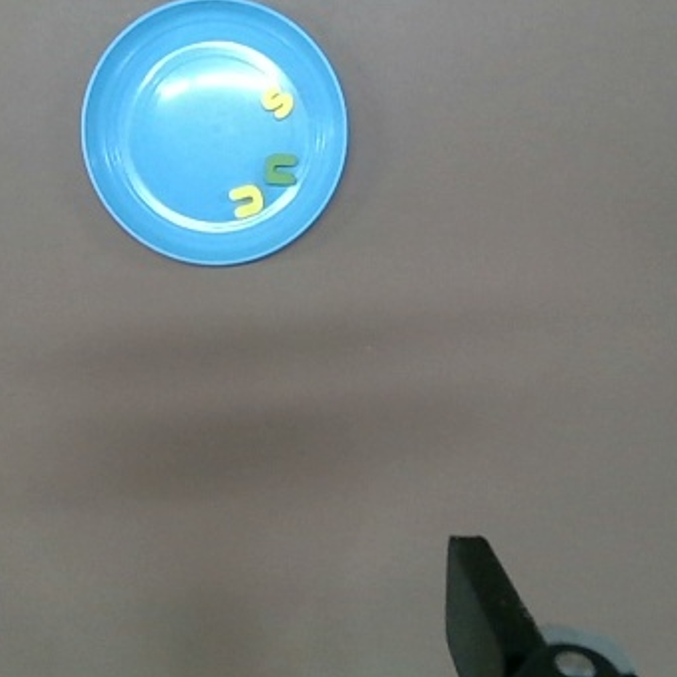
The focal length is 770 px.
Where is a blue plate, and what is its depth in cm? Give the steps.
Location: (214, 104)
Edges: (82, 130), (345, 130)
Apparent size = 345 − 82 = 263 px
Physical size ≈ 19.6 cm
Depth = focal length × physical size ÷ apparent size = 770 × 19.6 ÷ 263 = 57.4 cm
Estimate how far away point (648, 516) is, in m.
0.651
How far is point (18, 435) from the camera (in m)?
0.632
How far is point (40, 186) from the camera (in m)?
0.600
